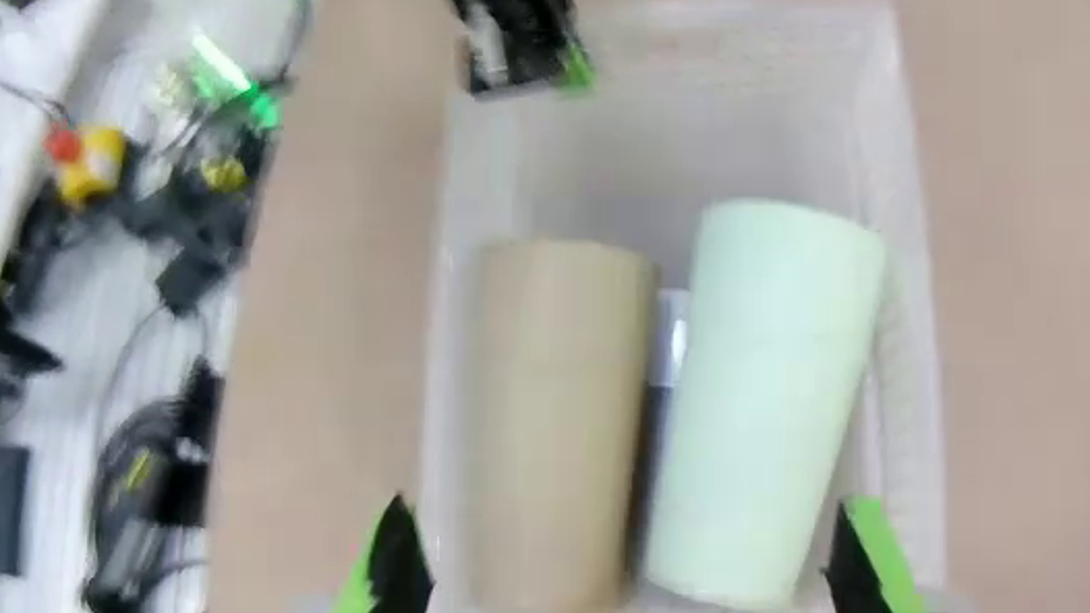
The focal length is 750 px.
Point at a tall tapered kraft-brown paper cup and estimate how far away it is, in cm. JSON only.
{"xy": [562, 313], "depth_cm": 29.0}
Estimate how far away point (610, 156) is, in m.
0.44
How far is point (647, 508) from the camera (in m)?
0.34
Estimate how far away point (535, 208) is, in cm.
43.5
